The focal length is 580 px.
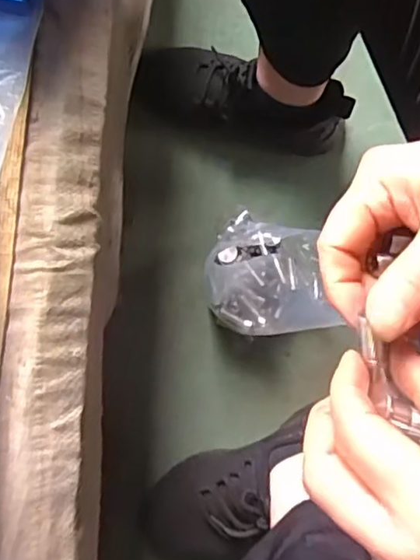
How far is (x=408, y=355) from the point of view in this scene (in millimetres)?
249

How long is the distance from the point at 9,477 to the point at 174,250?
360mm

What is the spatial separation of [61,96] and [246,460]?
1.285 feet

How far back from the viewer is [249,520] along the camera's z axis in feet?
1.96

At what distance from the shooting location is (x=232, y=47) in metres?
0.67

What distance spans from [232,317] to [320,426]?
36.7cm

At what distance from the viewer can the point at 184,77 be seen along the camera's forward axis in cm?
64.2

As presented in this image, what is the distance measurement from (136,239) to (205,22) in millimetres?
275

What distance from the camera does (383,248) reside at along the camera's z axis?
26.4 centimetres

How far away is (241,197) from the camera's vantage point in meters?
0.68

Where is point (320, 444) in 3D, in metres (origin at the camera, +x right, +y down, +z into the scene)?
(0.041, 0.060, 0.240)

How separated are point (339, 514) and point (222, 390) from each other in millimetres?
456

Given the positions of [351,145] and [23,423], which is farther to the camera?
[351,145]

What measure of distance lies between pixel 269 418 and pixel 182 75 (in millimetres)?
392

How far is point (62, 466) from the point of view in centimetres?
38.0

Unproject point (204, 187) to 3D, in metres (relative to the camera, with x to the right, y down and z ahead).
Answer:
(-0.007, -0.113, 0.677)

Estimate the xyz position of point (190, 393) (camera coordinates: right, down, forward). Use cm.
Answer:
(-2.3, 11.9, 67.8)

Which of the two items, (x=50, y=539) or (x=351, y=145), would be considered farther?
(x=351, y=145)

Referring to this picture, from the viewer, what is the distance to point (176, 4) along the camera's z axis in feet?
2.22

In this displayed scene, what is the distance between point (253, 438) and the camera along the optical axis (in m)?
0.67
